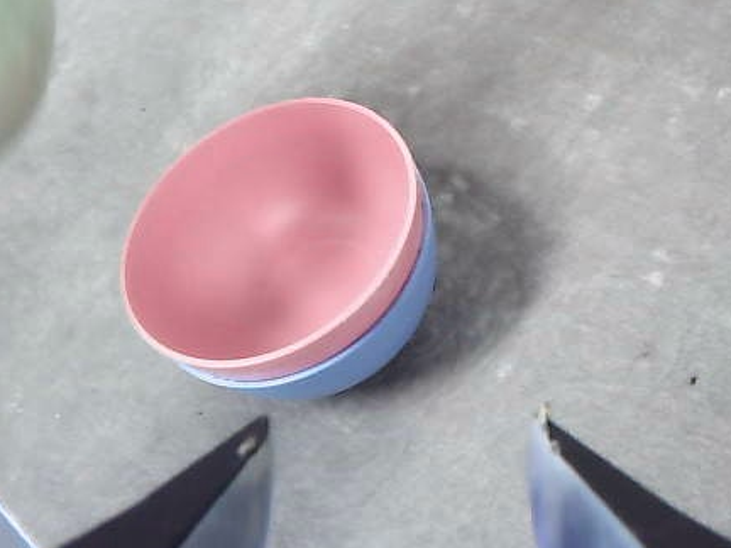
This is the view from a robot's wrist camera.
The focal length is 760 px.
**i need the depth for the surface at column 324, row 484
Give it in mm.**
~377 millimetres.

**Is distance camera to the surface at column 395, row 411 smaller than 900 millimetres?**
Yes.

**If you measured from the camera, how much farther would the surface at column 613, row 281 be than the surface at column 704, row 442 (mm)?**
~52 millimetres.

